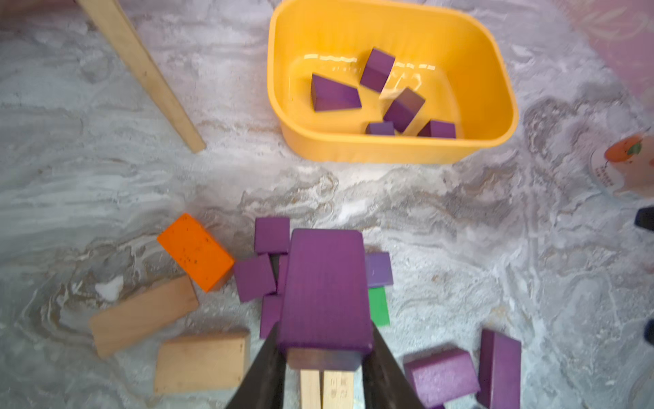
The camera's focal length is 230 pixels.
- What's the distance to the spot at x=181, y=326 from the camera position in cm? Round it.
- 19 centimeters
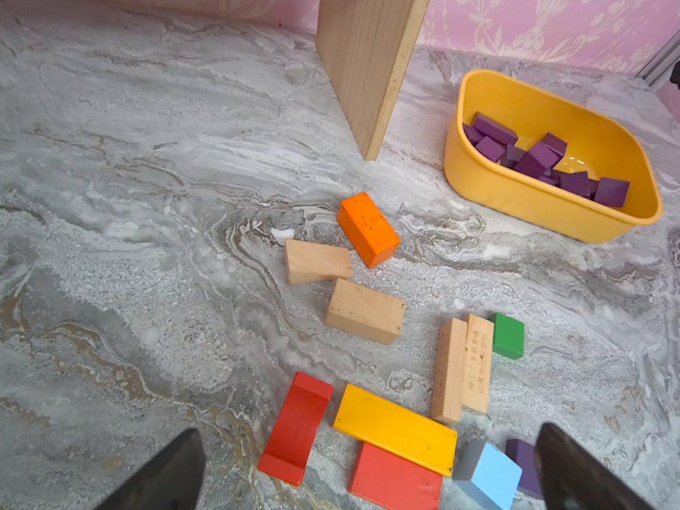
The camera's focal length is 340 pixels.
- What's the distance to the spot at x=24, y=324 from the camera position in cm? Round it.
- 26 centimeters
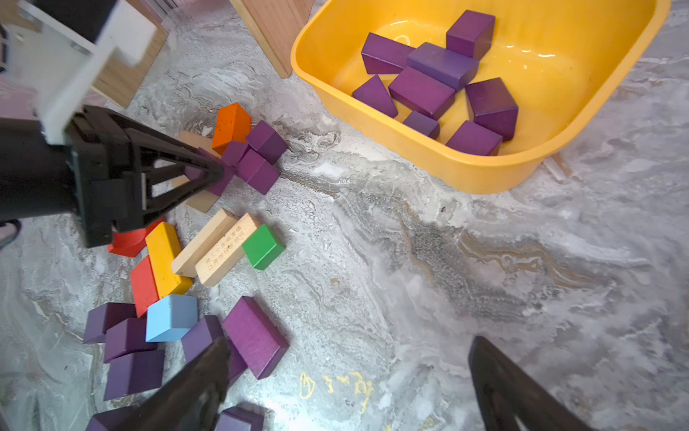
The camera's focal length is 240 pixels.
- What's the distance to the spot at x=629, y=44 from the camera position in cm? Round it.
- 14 centimeters
